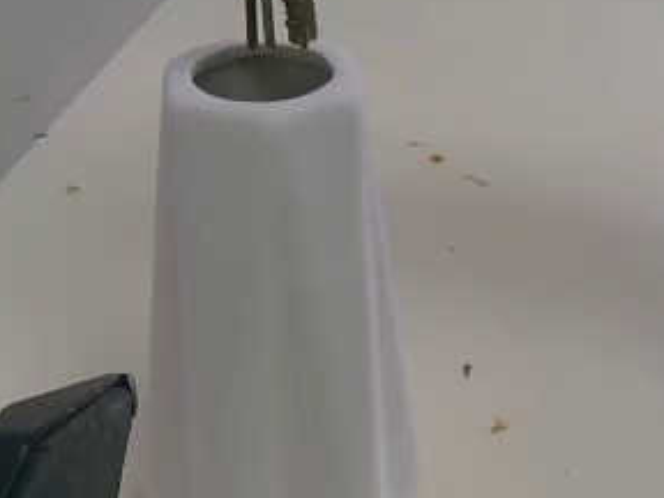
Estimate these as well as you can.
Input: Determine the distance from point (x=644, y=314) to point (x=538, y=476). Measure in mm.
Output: about 100 millimetres
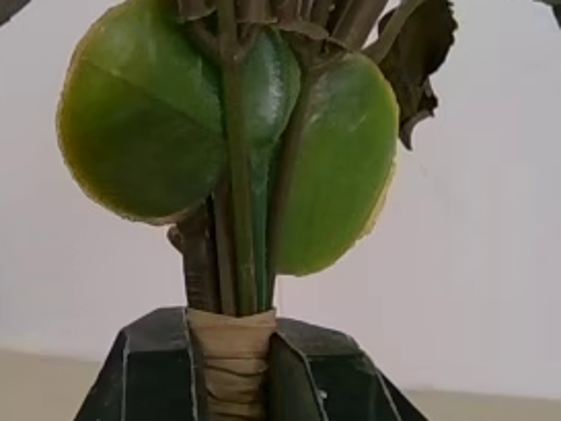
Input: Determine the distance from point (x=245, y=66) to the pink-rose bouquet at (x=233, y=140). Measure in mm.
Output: about 8 millimetres
